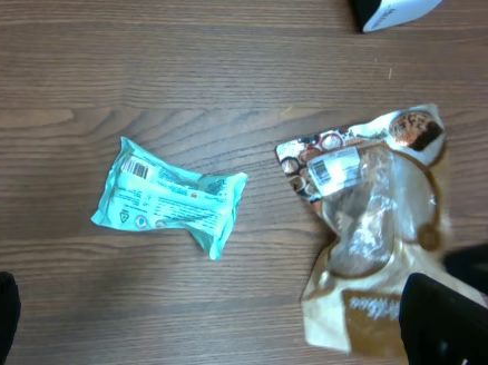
**Question:** Is the teal packet at (159, 197) to the gripper's left or to its right?
**Answer:** left

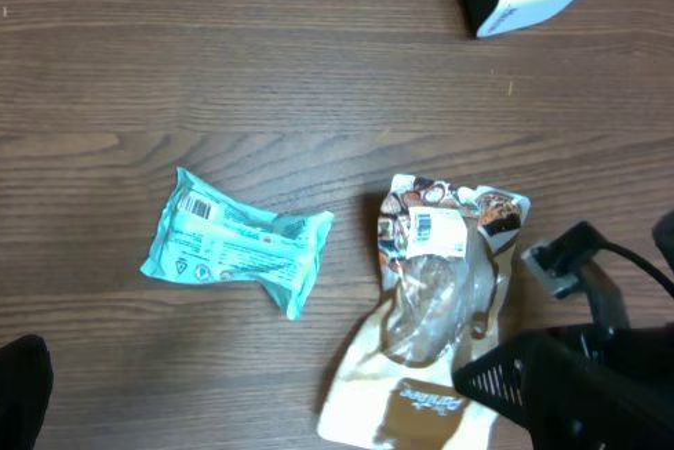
**Question:** Is the label at (438, 231) to the gripper's left or to its right?
**Answer:** right

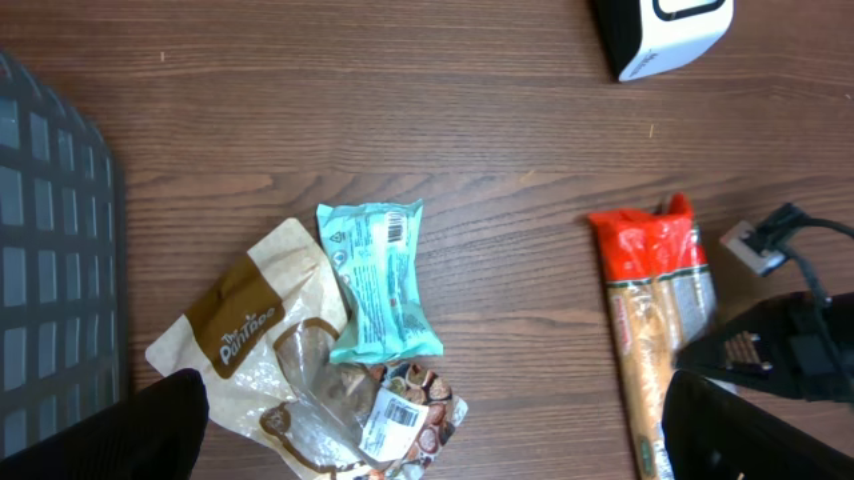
**Question:** Is the teal packet at (368, 232) to the gripper's left or to its right?
**Answer:** left

